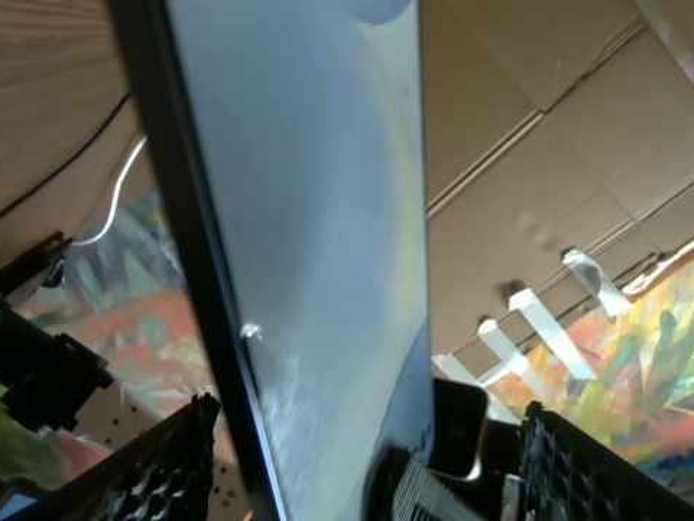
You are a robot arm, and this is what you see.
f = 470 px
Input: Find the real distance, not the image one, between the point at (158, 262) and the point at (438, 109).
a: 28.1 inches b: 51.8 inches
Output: a: 28.1 inches
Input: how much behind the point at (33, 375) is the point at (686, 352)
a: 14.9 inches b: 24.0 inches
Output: b: 24.0 inches
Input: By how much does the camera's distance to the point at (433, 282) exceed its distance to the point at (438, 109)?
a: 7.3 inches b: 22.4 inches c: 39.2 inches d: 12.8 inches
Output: a: 7.3 inches
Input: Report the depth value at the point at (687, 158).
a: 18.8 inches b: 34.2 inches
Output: b: 34.2 inches
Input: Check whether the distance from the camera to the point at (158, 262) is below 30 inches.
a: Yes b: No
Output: b: No
